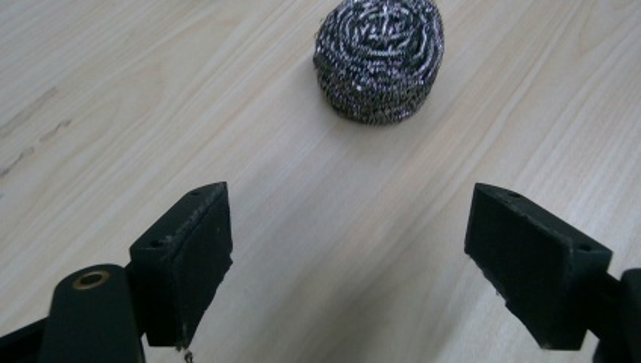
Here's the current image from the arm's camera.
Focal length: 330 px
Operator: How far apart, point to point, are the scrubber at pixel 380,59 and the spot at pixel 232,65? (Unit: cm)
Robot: 9.3 centimetres
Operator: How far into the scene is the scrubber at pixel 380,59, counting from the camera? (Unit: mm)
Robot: 132 millimetres
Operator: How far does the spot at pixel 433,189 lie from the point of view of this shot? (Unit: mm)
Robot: 150 millimetres
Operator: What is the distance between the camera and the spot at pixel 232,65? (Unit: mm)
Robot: 185 millimetres
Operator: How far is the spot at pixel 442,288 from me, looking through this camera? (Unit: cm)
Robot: 13.5 centimetres
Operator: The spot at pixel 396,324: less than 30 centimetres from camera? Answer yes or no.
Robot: yes
